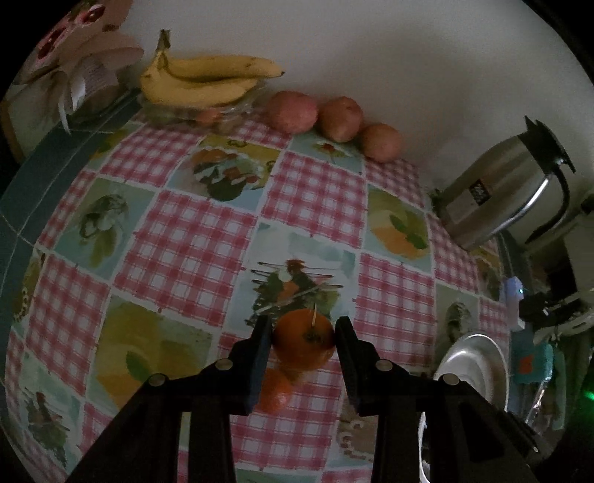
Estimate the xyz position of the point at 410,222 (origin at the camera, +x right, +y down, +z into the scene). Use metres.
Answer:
(0.166, -0.059, 0.313)

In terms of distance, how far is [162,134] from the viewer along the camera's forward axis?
255 millimetres

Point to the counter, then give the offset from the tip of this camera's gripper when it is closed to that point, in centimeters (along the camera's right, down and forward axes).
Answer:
[208,237], offset (-9.4, -5.9, 8.9)

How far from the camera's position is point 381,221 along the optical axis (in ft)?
0.960

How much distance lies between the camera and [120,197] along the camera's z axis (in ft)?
0.669

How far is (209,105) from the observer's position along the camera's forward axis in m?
0.236

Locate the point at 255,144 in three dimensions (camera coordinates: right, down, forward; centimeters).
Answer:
(-6.4, -16.6, 29.1)

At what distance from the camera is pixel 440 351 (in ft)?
0.796

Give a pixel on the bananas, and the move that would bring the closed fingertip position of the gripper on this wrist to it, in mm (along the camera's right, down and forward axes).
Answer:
(200, 80), offset (-150, -307, 106)

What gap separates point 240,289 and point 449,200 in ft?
1.195

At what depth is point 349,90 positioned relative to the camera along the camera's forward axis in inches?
11.67

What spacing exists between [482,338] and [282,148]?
0.402 m

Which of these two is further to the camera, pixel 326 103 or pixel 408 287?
pixel 326 103

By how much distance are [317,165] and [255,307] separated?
0.212 meters

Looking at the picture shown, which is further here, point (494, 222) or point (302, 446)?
point (494, 222)

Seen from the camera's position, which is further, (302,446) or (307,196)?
(307,196)

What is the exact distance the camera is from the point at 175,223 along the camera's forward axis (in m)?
0.214

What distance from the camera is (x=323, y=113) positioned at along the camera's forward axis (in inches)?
12.22

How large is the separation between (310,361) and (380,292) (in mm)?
162
